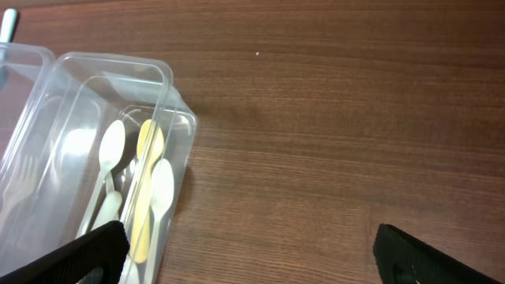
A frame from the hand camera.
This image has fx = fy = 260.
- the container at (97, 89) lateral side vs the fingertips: left
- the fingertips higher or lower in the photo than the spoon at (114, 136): lower
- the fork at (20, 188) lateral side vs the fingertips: left
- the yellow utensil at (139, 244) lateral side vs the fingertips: left
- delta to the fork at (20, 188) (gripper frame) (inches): left 9; down 3; forward 5
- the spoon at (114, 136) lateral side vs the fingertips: left
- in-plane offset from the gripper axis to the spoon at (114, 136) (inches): left 6; down 2
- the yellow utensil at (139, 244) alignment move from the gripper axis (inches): left 5; down 6
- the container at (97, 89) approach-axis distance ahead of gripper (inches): 9
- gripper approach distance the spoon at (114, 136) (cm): 20
